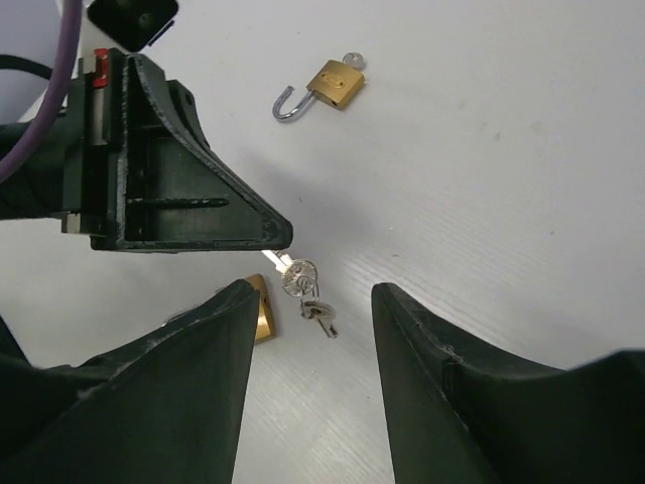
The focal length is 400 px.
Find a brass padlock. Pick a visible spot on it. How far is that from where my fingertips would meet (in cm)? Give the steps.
Where the fingertips would meet: at (313, 288), depth ≈ 14.9 cm
Brass padlock: at (339, 81), depth ≈ 39.3 cm
Forward = object depth - fingertip depth = 39.3 - 14.9 = 24.4 cm
Right of the fingertips ≈ 2.2 cm
Down from the fingertips ≈ -17.6 cm
Distance = √(forward² + right² + down²) = √(24.4² + 2.2² + (-17.6)²) = 30.2 cm
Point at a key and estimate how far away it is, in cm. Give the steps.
Position in the image: (298, 274)
Edges: (284, 252), (308, 293)
Size in pixels = √((308 - 284)² + (293 - 252)²) = 48 px
Actual size ≈ 2.4 cm
Distance from the camera = focal length × actual size / size in pixels = 400 × 2.4 / 48 = 20.0 cm
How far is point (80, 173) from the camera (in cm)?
18.8
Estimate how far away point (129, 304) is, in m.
0.400
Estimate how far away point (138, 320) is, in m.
0.389
